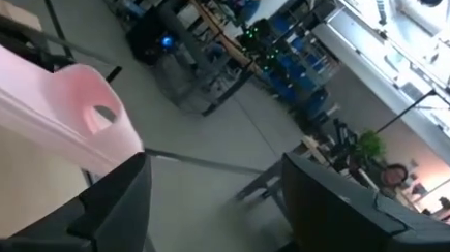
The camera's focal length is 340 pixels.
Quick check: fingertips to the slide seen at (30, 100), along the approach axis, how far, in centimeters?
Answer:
13.0 centimeters.
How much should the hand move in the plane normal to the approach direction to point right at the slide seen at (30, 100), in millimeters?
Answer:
Left by 126 millimeters and down by 23 millimeters.
